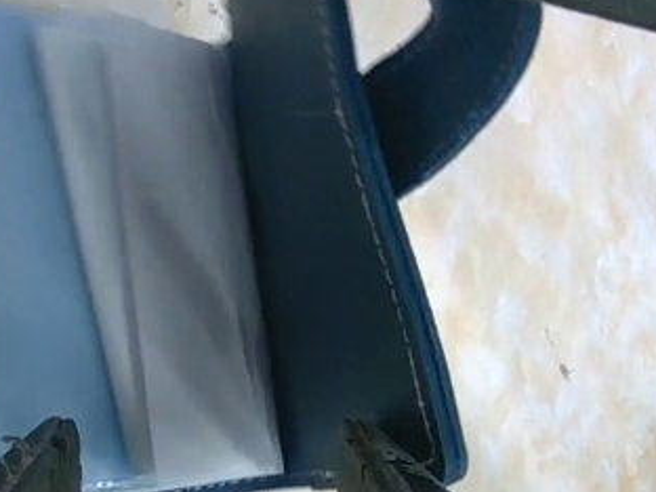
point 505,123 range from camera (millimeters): 330
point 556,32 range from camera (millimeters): 367
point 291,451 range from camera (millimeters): 180
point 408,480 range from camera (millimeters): 114
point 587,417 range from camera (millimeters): 342
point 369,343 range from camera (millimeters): 149
